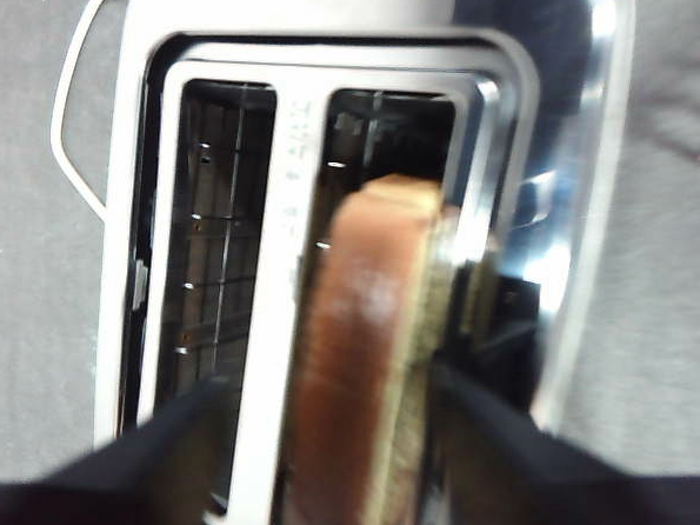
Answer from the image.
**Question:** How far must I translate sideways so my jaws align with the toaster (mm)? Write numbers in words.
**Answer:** left: twenty-two millimetres

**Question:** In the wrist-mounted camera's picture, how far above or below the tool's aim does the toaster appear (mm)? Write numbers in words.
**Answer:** up: sixty-two millimetres

